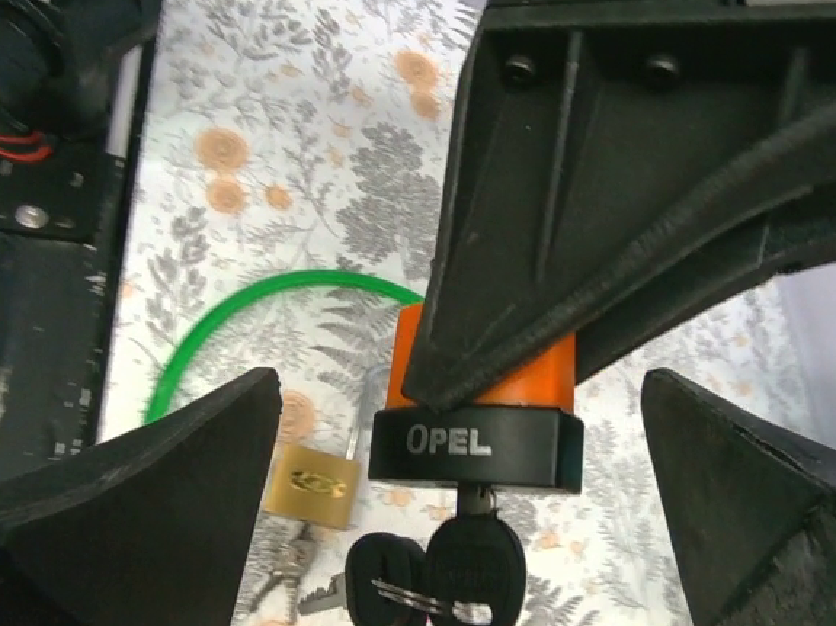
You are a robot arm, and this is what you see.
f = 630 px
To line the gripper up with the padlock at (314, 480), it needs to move ten centimetres to the left.
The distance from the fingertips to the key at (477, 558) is four centimetres.
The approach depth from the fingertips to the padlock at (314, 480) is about nine centimetres.
